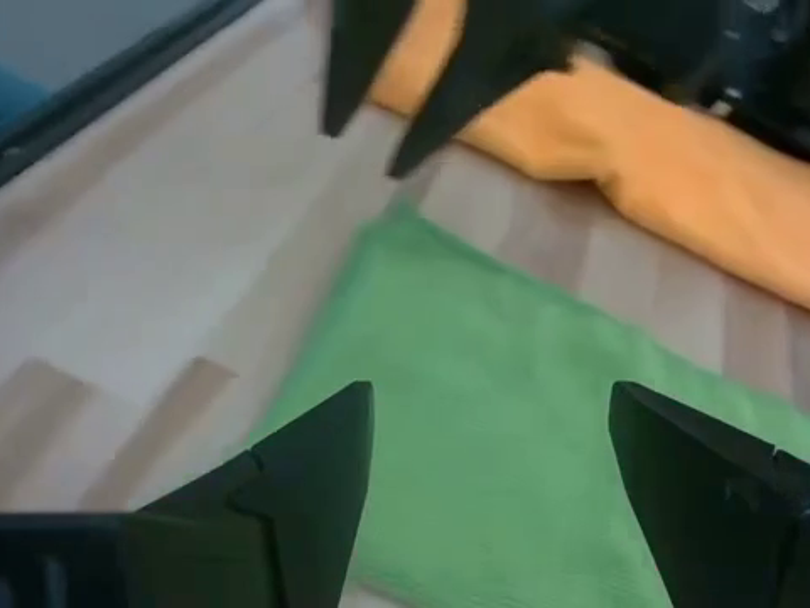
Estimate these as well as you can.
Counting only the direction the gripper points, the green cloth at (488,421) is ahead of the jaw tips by 9.4 cm.
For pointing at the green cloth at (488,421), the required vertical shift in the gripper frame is down.
